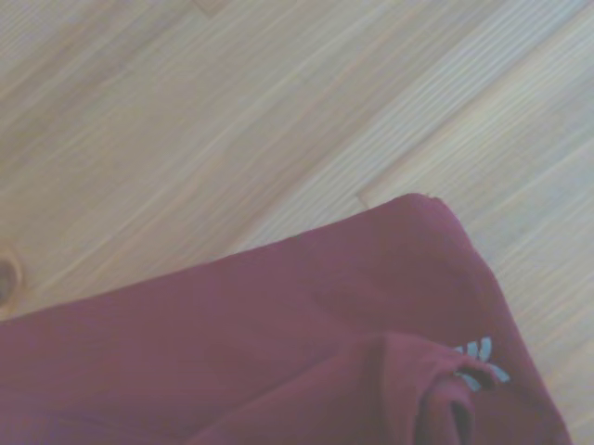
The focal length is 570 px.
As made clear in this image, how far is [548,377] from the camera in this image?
0.579 ft

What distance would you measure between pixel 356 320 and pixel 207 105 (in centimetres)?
10.1

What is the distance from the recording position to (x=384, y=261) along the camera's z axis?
192 millimetres

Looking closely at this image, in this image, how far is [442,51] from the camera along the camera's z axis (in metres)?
0.209

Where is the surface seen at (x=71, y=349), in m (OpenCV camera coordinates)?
(-0.080, 0.045, 0.206)

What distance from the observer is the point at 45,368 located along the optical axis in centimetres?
20.6

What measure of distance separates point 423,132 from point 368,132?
0.020 metres

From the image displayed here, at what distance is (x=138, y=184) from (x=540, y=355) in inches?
6.03

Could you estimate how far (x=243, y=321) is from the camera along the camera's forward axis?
19.6 cm

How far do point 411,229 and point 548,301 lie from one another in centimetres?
4.8

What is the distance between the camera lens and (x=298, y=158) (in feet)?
0.689

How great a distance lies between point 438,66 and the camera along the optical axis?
20.8 centimetres

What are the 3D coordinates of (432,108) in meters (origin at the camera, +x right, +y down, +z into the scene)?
(0.049, -0.042, 0.205)

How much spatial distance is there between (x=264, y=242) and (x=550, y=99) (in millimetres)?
110

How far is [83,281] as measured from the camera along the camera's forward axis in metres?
0.215

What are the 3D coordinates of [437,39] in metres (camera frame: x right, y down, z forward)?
(0.052, -0.068, 0.211)

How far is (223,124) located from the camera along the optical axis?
21.9 centimetres
